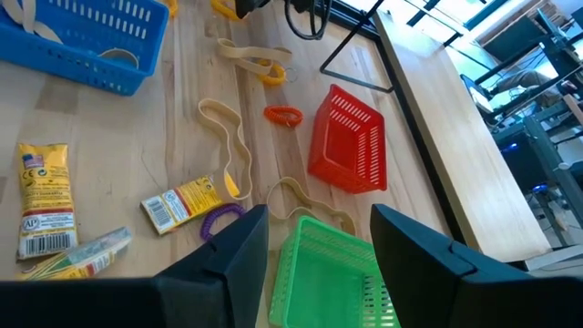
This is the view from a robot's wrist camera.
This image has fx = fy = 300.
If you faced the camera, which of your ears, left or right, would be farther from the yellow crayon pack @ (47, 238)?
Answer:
left
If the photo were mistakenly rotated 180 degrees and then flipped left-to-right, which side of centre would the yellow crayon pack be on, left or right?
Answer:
left
